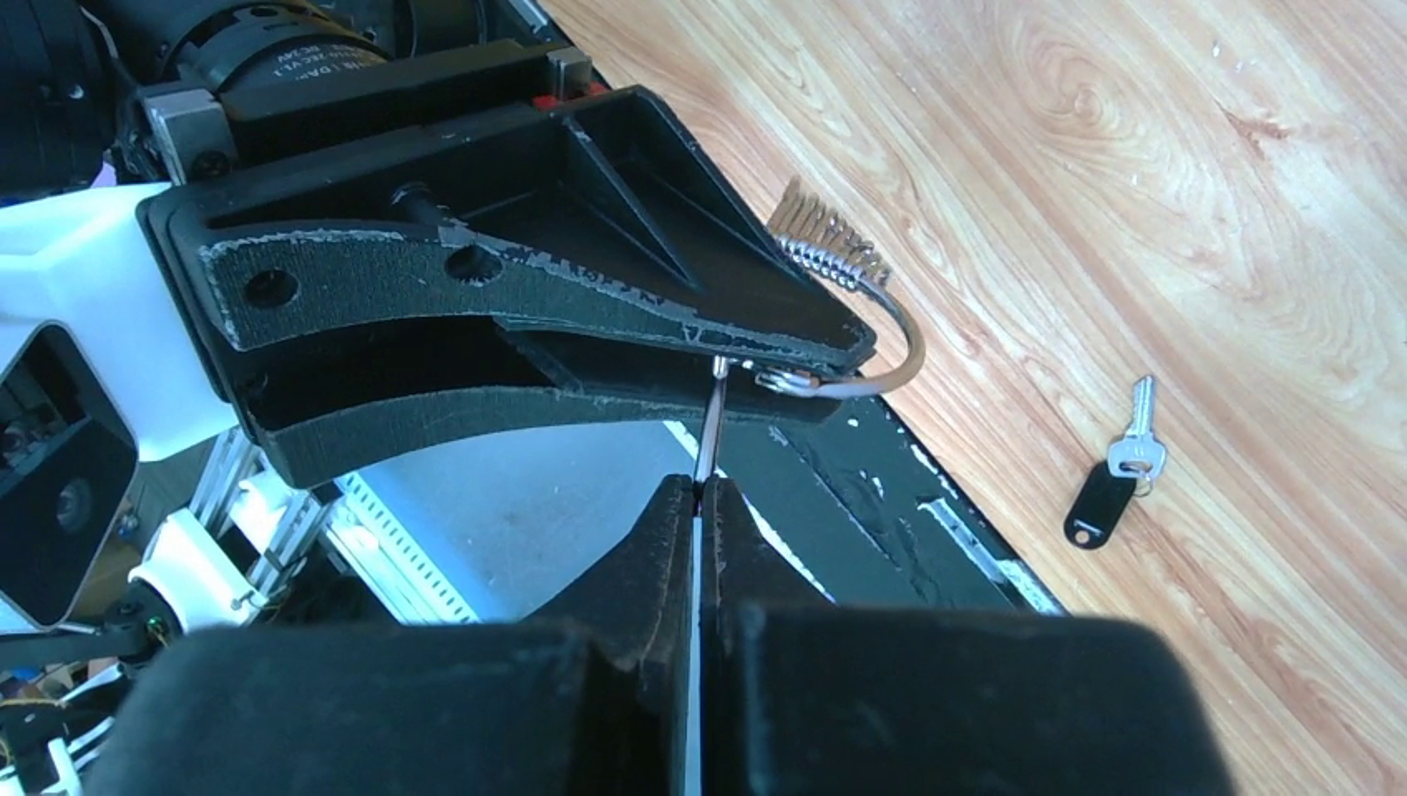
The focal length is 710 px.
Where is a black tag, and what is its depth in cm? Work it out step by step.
Position in the image: (1105, 493)
Edge pixels: (1077, 546), (1115, 476)
Size in pixels = √((1115 - 1077)² + (546 - 476)²) = 80 px
True size ≈ 4.1 cm
Depth = focal length · true size / size in pixels = 710 · 4.1 / 80 = 36.4 cm
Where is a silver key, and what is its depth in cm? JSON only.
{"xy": [1135, 455], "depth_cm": 34.9}
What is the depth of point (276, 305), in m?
0.11
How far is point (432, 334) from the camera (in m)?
0.15
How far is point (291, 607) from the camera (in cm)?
85.8
